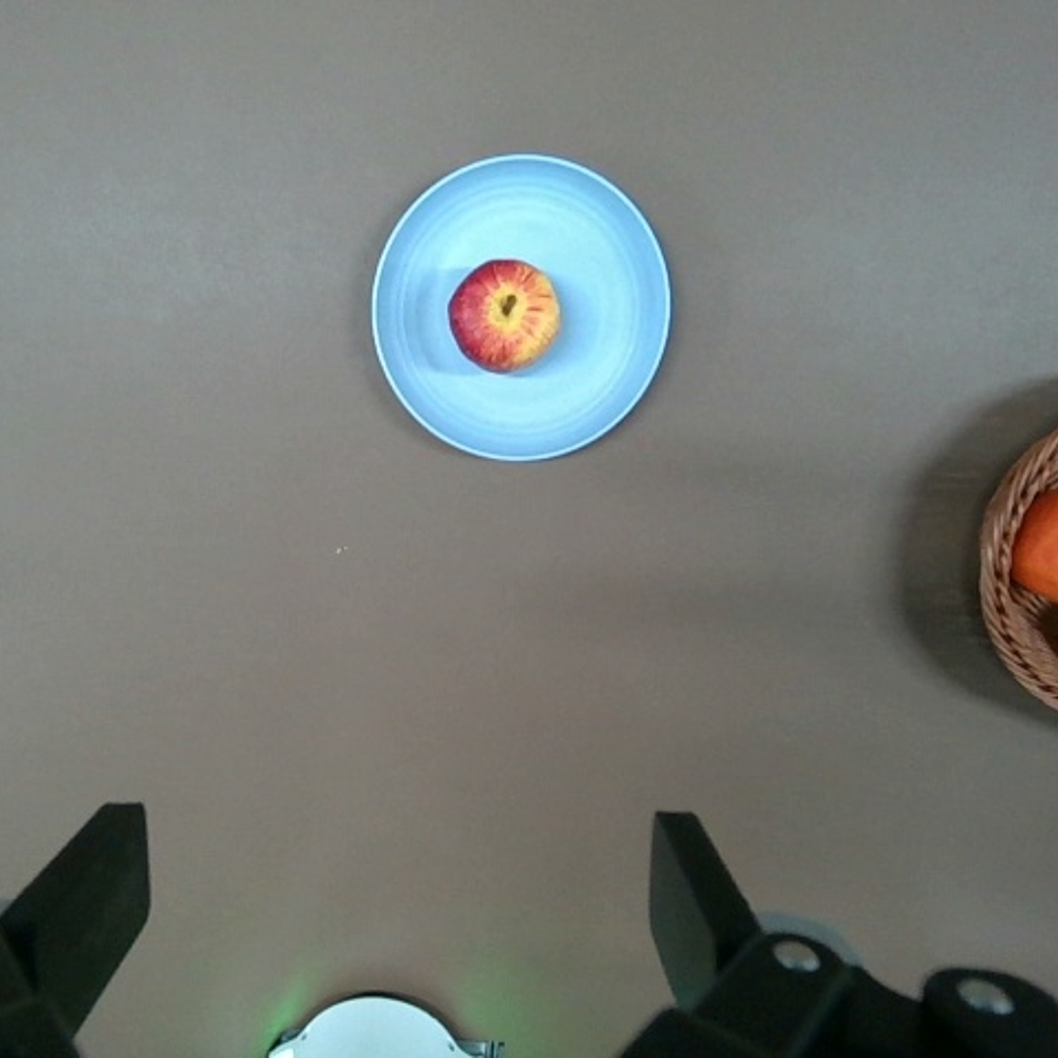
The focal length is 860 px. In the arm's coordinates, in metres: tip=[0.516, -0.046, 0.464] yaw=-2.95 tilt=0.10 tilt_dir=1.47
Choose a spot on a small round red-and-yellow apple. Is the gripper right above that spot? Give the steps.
Small round red-and-yellow apple: at (503, 309)
Going straight down, the gripper lands at: (459, 504)
Error right in the image ≈ 0.031 m
Error up in the image ≈ 0.134 m
Image right, in the arm's axes = (cos(yaw), sin(yaw)) = (cos(-2.95), sin(-2.95)) = (-0.982, -0.190)
Image up, in the arm's axes = (-sin(yaw), cos(yaw)) = (0.190, -0.982)
Move = error right · image right + error up · image up = 0.031 · (-0.982, -0.190) + 0.134 · (0.190, -0.982) = (-0.005, -0.137) m
Goal = tip + move = (0.516, -0.046) + (-0.005, -0.137) = (0.511, -0.183) m
Distance to move = √((-0.005)² + (-0.137)²) = 0.137 m
Lined up (within 0.02 m)? 0.137 ≥ 0.02, so no
